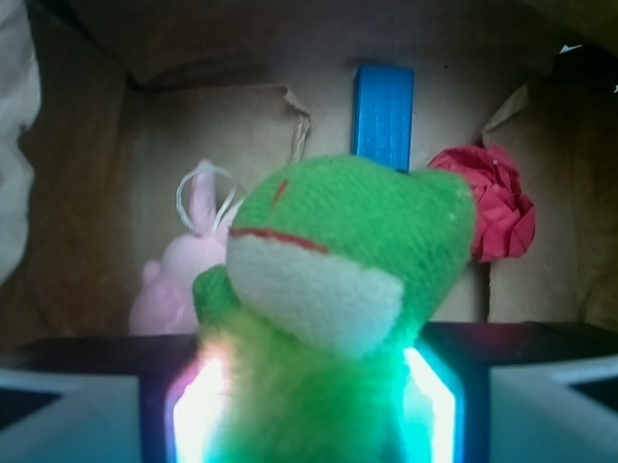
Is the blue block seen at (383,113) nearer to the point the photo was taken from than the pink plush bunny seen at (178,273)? no
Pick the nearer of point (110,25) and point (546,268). point (110,25)
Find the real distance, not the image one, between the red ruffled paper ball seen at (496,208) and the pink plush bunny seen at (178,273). 147 mm
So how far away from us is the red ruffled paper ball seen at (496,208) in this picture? 148 mm
